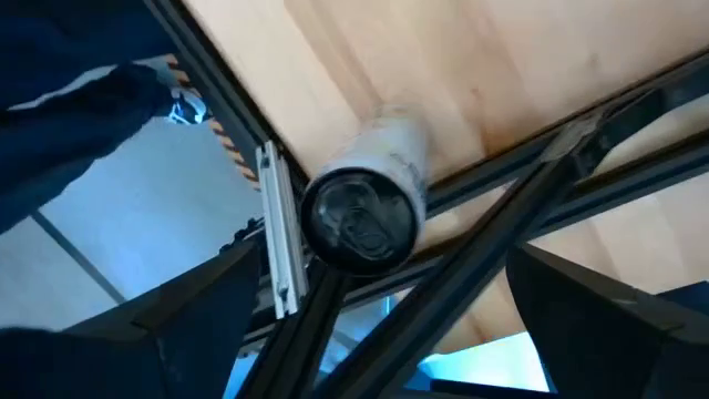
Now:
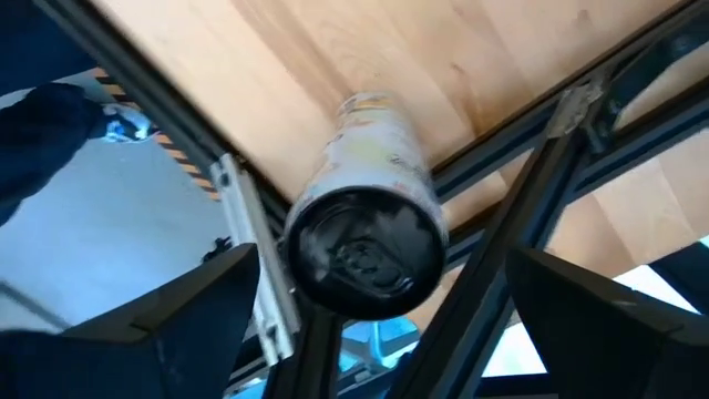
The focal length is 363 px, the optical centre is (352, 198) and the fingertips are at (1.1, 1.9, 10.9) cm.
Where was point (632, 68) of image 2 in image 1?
[627, 110]
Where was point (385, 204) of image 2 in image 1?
[378, 185]
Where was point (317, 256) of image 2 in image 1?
[323, 217]
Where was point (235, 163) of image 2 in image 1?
[275, 149]
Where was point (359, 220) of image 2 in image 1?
[358, 193]
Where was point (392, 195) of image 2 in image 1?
[384, 178]
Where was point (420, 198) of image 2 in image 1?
[404, 184]
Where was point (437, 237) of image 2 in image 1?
[414, 217]
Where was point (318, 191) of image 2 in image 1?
[331, 167]
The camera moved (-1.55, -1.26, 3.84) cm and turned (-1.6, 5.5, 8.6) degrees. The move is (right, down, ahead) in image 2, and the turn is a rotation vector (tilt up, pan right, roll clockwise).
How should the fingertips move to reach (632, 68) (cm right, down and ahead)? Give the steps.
In image 1: (627, 110)
Lens distortion: small
Corrected for the turn = (627, 110) rotated by (1.6, -5.5, -8.6) degrees = (562, 69)
Shift in x = 562 - 632 = -70 px
Pixels from centre = 562 - 352 = 210 px
Depth = (focal length × move right - pixels from centre × move ahead) / shift = (363 × (-1.55) - 210 × 3.84) / (-70) = (-562.65 - 806.4) / (-70) = -1369.05 / (-70) = 19.6 cm
Right of the camera ≈ 15.4 cm
Down from the camera ≈ -7.1 cm
Offset = (right, down, depth) - fingertips = (15.4, -7.1, 19.6) - (1.1, 1.9, 10.9) = (14.3, -9.0, 8.7) cm
If I closed now, would that point be between the fingertips? no
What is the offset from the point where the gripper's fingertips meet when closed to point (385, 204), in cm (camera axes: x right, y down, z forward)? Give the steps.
In image 1: (378, 185)
Lens distortion: small
Corrected for the turn = (378, 185) rotated by (1.6, -5.5, -8.6) degrees = (340, 174)
Shift in x = 340 - 385 = -45 px
Pixels from centre = 340 - 352 = -12 px
Depth = (focal length × move right - pixels from centre × move ahead) / shift = (363 × (-1.55) - (-12) × 3.84) / (-45) = (-562.65 - (-46.08)) / (-45) = -516.57 / (-45) = 11.5 cm
Right of the camera = (x - centre x) × depth / focal length = (385 - 352) × 11.5 / 363 = 1.0 cm
Down from the camera = (y - centre y) × depth / focal length = (204 - 198) × 11.5 / 363 = 0.2 cm
Offset = (right, down, depth) - fingertips = (1.0, 0.2, 11.5) - (1.1, 1.9, 10.9) = (-0.1, -1.7, 0.6) cm
If I closed now, would that point be between the fingertips? maybe
